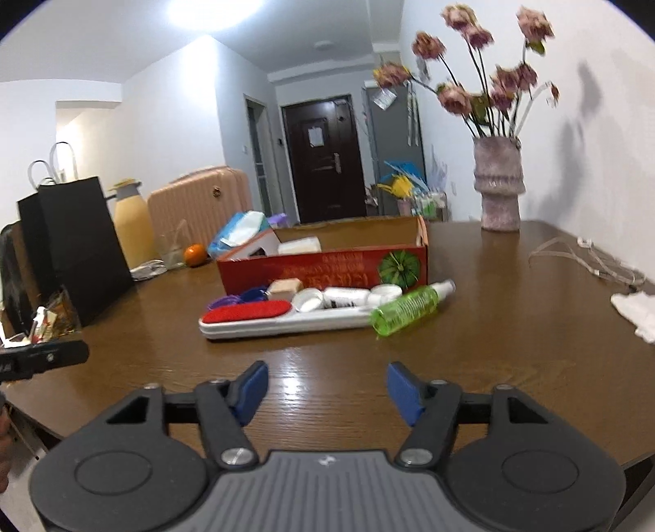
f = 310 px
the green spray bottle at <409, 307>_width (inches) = 1.3
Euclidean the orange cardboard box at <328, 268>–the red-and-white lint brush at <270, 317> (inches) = 4.6
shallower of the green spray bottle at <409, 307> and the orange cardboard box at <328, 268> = green spray bottle
